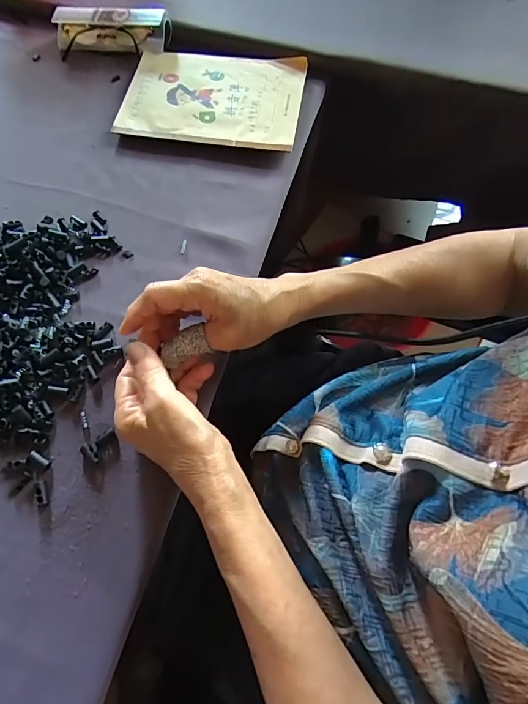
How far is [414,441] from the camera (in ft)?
0.846

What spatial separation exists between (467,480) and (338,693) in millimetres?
132

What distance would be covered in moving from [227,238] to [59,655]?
0.359 meters

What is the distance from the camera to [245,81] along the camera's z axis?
1.467 feet

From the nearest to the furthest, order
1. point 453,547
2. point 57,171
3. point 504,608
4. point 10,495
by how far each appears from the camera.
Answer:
point 504,608
point 453,547
point 10,495
point 57,171

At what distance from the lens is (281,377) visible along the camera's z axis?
0.462 meters

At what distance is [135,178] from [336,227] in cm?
52.5

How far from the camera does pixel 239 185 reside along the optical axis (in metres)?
0.415

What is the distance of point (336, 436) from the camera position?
0.307 metres

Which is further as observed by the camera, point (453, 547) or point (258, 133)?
point (258, 133)

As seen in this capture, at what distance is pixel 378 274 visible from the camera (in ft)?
1.101

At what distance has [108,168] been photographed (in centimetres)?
41.0

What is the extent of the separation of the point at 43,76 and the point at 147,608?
2.105ft

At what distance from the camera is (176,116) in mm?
428

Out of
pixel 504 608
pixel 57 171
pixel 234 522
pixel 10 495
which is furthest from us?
pixel 57 171

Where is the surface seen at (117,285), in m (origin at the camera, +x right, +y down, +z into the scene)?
(-0.145, -0.067, 0.364)

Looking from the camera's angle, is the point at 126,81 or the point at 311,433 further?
the point at 126,81

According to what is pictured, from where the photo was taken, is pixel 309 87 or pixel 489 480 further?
pixel 309 87

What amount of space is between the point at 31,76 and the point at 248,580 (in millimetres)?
616

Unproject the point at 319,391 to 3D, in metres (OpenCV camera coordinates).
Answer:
(0.044, 0.031, 0.360)

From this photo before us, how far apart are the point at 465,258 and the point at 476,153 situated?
1.074 feet

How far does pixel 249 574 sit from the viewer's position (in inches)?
9.63

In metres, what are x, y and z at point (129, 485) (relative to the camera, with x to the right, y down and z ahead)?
(-0.110, 0.104, 0.315)
